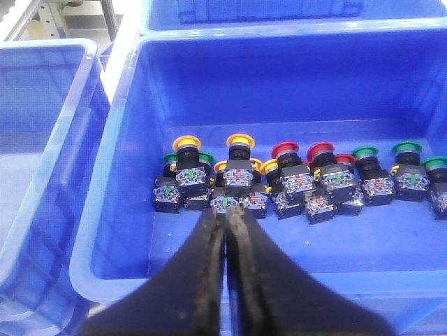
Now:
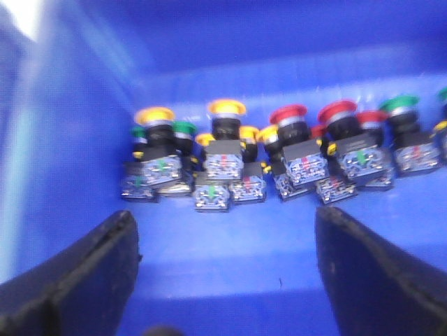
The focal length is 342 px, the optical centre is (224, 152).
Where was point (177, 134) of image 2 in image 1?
[201, 160]
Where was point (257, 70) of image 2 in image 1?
[260, 128]
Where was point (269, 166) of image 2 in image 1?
[270, 187]
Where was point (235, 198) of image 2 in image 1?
[244, 207]
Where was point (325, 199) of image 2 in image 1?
[312, 212]
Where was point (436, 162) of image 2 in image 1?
[392, 190]
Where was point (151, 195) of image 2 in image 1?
[177, 202]
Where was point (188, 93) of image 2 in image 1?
[207, 139]
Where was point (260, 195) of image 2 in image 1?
[263, 207]
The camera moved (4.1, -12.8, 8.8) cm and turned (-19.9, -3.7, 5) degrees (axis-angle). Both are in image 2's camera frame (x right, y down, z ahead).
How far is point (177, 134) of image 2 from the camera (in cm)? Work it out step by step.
In image 1: (201, 160)
Lens distortion: small
With the camera's turn undone = (201, 160) rotated by (19.9, 3.7, -5) degrees = (218, 39)
Shift in y = 39 − 134 = -95 px
Pixels from centre = 39 − 152 = -113 px
Depth = (focal length × move down − pixels from centre × move ahead) ÷ shift = (342 × (-12.8) − (-113) × 8.8) ÷ (-95) = (-4377.6 − (-994.4)) ÷ (-95) = -3383.2 ÷ (-95) = 35.6 cm
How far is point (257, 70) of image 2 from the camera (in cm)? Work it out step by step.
In image 1: (260, 128)
Lens distortion: small
With the camera's turn undone = (260, 128) rotated by (19.9, 3.7, -5) degrees = (279, -5)
Shift in y = -5 − 70 = -75 px
Pixels from centre = -5 − 152 = -157 px
Depth = (focal length × move down − pixels from centre × move ahead) ÷ shift = (342 × (-12.8) − (-157) × 8.8) ÷ (-75) = (-4377.6 − (-1381.6)) ÷ (-75) = -2996 ÷ (-75) = 39.9 cm
